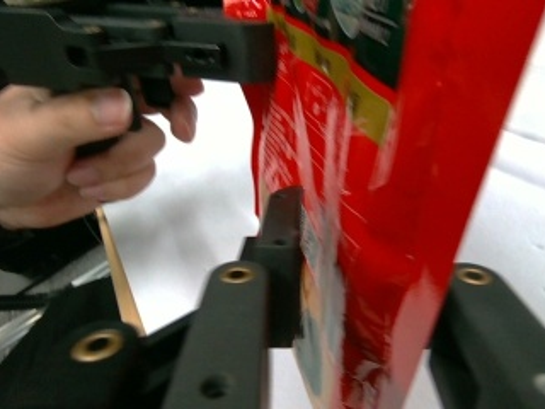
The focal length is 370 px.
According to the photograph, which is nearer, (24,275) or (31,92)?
(31,92)

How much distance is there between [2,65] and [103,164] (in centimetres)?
6.4

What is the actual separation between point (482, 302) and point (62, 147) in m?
0.19

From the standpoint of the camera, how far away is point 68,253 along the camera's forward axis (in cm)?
151.0

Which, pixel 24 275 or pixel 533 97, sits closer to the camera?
pixel 533 97

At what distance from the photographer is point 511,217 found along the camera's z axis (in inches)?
6.95

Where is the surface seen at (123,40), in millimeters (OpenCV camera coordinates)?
(-56, -62, 145)

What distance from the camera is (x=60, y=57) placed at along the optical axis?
143 millimetres

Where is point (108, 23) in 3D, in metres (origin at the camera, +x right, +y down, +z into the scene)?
(-0.062, -0.069, 0.145)

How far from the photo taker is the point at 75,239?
1494 mm

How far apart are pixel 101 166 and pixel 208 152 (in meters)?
0.14

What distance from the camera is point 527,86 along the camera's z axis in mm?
183

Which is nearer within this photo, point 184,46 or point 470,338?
point 470,338

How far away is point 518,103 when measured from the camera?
194 millimetres

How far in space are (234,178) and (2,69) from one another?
0.531 feet

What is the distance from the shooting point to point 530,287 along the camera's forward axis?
0.15m

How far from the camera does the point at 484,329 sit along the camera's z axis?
56 mm

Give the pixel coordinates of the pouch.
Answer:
(385, 171)
